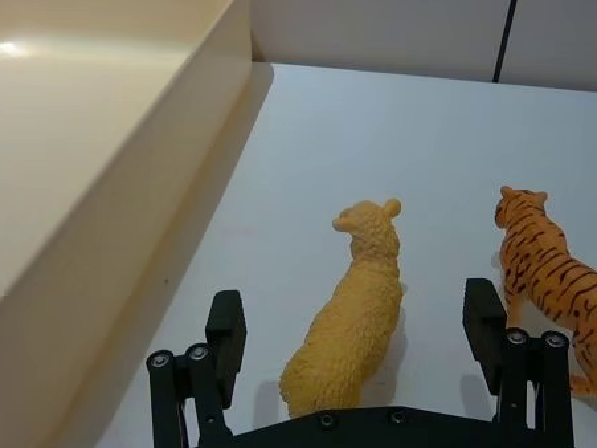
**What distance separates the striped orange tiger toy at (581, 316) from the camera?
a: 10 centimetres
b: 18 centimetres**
b

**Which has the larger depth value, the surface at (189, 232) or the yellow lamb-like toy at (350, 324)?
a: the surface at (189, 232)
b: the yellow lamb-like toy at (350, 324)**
a

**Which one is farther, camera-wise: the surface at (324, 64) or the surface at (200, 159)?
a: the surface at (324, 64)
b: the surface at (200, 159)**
a

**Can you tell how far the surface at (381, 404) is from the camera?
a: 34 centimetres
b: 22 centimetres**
b

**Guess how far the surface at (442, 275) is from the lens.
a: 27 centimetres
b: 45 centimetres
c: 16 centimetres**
a

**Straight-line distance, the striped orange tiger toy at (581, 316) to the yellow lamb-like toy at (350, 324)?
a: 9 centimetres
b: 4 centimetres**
a

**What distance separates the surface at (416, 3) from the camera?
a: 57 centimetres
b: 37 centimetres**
b

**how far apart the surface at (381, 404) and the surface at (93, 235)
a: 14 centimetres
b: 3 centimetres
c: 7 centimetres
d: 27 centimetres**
a

